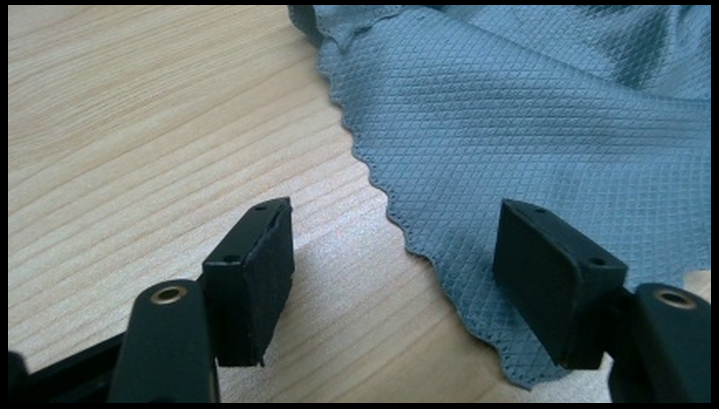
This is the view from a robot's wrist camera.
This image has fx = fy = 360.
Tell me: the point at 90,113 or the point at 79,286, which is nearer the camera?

point at 79,286

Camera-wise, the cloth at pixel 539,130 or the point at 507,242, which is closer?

point at 507,242

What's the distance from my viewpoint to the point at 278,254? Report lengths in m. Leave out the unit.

0.083

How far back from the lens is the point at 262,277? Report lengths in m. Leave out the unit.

0.072

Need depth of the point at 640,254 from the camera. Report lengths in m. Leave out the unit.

0.096

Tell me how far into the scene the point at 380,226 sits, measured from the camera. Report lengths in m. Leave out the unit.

0.114

